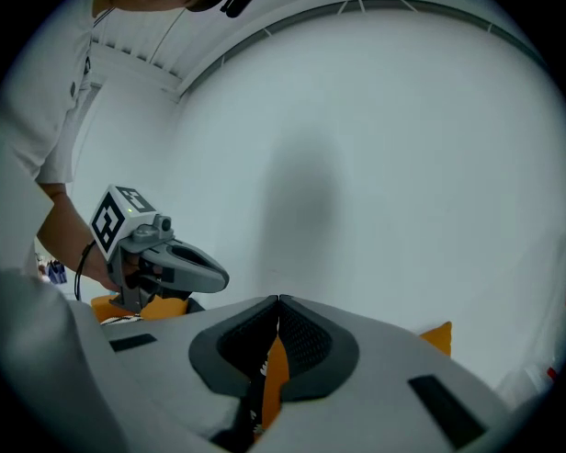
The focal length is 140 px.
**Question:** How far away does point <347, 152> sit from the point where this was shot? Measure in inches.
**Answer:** Roughly 14.4 inches from the viewpoint.

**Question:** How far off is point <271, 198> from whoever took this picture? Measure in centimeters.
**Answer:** Roughly 49.0 centimeters from the viewpoint.

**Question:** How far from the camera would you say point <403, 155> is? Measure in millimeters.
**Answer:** Approximately 288 millimeters.

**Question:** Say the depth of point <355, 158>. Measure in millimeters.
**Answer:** That's 356 millimeters.

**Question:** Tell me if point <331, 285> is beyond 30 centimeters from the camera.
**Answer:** Yes

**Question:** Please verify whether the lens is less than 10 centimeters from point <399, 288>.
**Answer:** No

